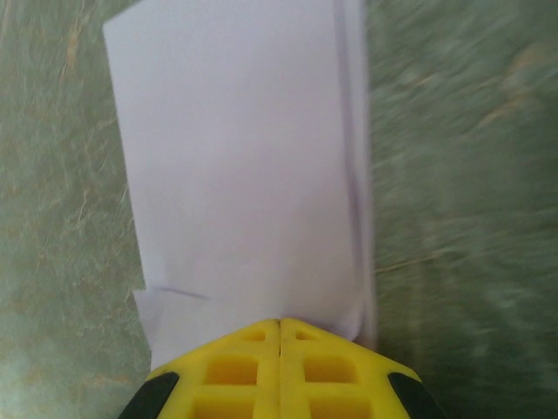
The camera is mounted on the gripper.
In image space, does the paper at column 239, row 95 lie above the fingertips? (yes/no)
Yes.

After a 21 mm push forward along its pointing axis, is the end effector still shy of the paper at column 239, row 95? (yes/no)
yes

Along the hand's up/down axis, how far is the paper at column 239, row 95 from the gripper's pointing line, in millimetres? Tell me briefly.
58 mm up in the tool frame.

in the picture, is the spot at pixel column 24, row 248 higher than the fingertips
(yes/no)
Yes.

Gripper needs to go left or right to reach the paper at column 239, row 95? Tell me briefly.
From what I can see, left.

